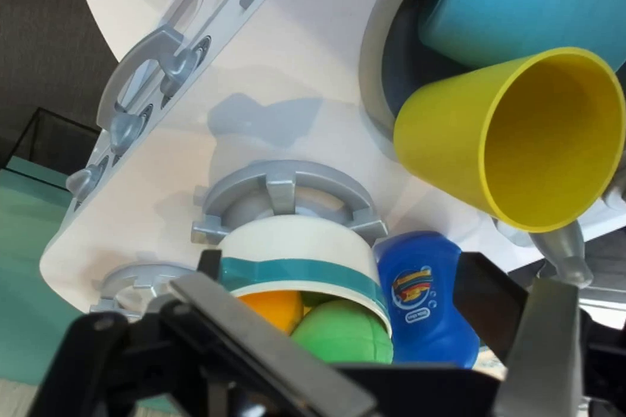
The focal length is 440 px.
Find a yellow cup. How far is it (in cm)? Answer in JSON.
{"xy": [511, 128], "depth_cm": 23.1}
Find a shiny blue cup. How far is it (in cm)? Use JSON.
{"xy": [490, 25], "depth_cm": 21.0}
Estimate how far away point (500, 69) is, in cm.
18.8
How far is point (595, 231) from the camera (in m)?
0.29
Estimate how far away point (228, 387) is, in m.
0.09
